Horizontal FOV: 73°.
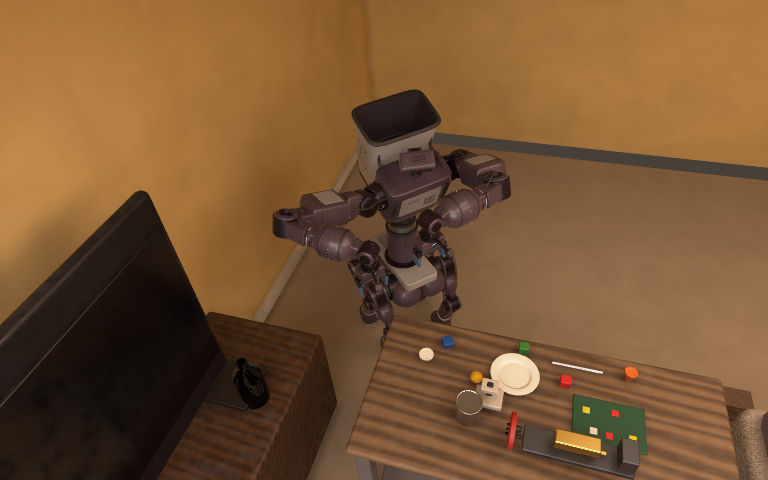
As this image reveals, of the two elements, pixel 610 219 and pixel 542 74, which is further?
pixel 542 74

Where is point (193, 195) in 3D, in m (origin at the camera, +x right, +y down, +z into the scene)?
(-0.872, -0.204, 2.374)

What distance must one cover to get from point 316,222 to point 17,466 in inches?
45.40

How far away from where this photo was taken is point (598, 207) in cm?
379.4

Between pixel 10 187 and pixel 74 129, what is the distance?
0.944 ft

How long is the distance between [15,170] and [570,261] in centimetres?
300.9

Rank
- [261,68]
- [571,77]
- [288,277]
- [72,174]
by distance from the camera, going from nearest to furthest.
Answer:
1. [72,174]
2. [261,68]
3. [288,277]
4. [571,77]

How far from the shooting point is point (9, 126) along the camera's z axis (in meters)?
1.496

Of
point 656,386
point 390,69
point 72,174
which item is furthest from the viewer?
point 390,69

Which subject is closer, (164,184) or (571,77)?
(164,184)

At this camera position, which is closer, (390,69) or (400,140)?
(400,140)

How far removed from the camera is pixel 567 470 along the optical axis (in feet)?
5.526

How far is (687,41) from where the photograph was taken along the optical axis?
359.0 centimetres

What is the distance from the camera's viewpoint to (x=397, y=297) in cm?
260.8

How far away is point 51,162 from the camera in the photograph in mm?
1646

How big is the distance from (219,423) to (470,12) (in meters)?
3.302

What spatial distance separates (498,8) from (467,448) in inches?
126.25

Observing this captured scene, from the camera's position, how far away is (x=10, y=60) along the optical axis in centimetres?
146.9

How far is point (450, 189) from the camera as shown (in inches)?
159.51

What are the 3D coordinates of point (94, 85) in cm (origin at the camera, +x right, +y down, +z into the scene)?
(-98.1, -52.3, 175.7)

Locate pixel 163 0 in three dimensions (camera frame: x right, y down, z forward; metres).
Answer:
(-0.851, -0.925, 2.002)

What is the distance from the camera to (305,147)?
345.6 cm

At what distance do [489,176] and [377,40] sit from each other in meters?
2.732
